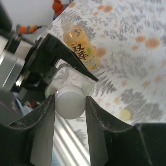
| the yellowish cap at x=125, y=114 physical width | 3.1cm |
| nearer item, the amber bottle at x=79, y=48 vs the white cap at x=70, y=101 | the white cap |
| camera depth of the yellowish cap at x=125, y=114 | 40.0cm |
